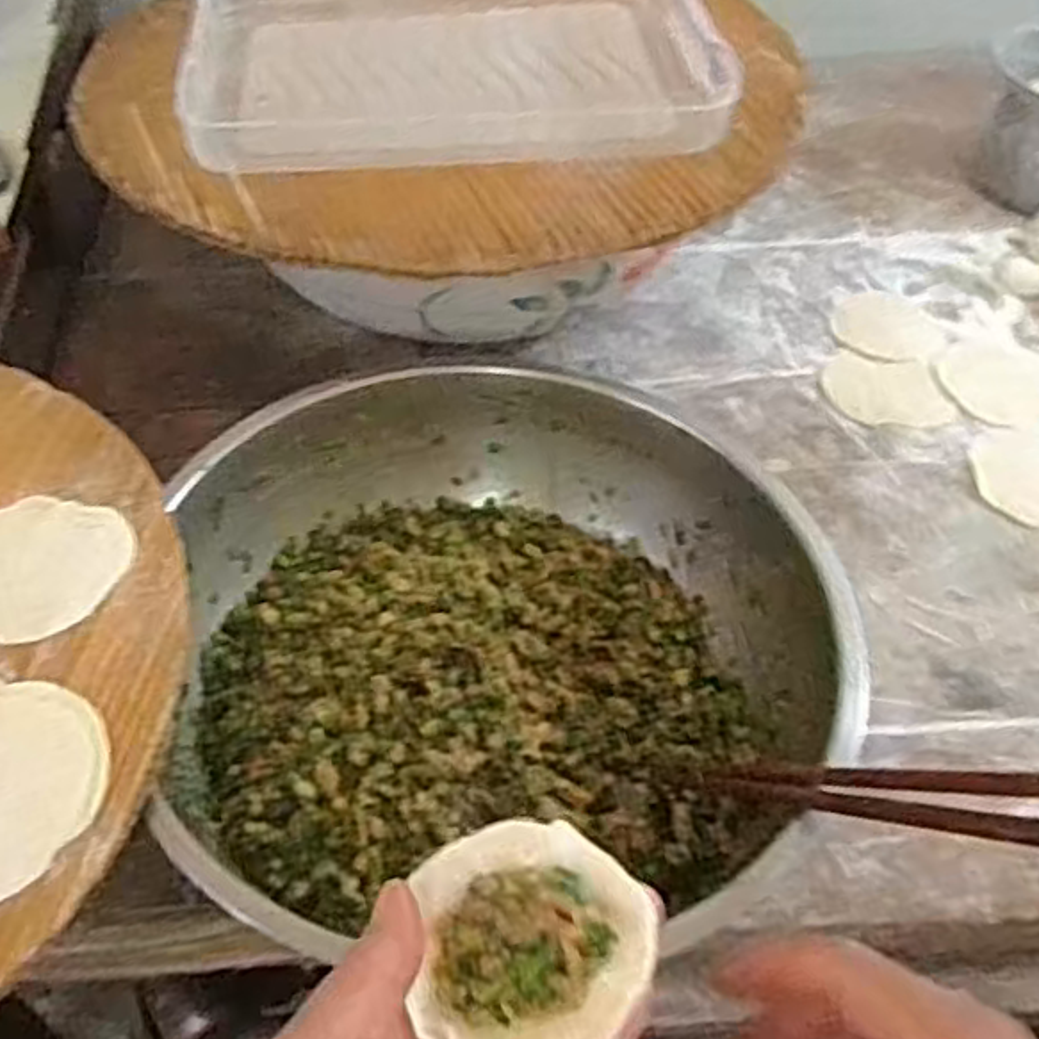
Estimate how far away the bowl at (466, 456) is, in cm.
50.3
